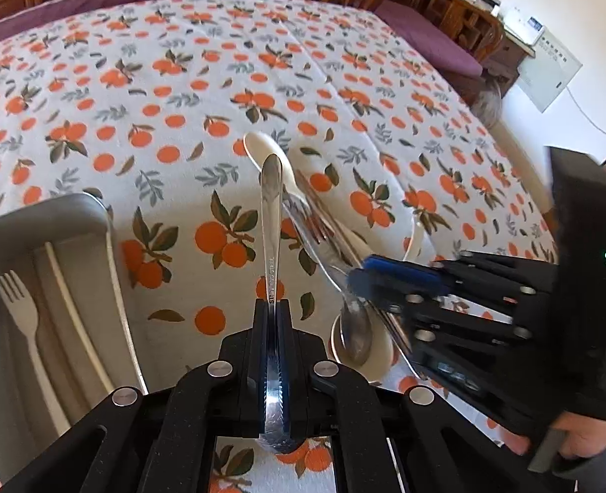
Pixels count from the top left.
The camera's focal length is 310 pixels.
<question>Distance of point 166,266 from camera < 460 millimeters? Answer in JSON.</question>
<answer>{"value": true}</answer>
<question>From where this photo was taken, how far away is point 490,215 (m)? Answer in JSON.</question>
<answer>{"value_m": 0.344}</answer>
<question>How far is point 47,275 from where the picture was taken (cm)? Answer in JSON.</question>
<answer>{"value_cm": 16.8}</answer>
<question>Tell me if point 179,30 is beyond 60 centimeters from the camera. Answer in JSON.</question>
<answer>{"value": false}</answer>
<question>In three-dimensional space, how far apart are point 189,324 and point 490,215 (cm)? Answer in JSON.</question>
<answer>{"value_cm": 36.6}</answer>
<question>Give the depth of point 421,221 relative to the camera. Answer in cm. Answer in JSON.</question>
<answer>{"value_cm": 29.8}</answer>
